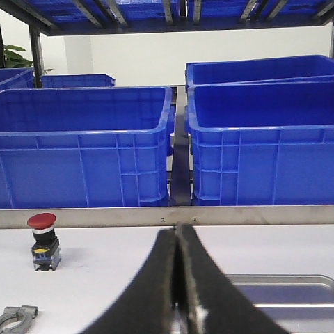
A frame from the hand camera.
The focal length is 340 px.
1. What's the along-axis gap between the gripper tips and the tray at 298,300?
9.1 inches
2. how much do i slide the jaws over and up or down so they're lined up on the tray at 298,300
Right 5.8 inches / down 9.1 inches
